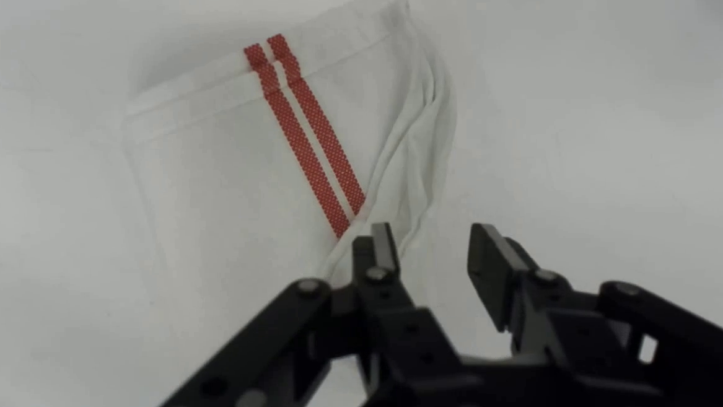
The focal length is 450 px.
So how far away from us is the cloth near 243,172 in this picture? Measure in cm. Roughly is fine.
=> 24
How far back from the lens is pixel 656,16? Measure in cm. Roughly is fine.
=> 29
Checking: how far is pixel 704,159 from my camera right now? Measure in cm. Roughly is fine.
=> 32
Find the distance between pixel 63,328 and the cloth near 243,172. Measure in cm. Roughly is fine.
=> 12
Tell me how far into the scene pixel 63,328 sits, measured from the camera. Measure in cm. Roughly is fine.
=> 23
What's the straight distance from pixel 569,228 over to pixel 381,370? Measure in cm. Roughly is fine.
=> 23
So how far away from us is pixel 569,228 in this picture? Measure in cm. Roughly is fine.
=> 30
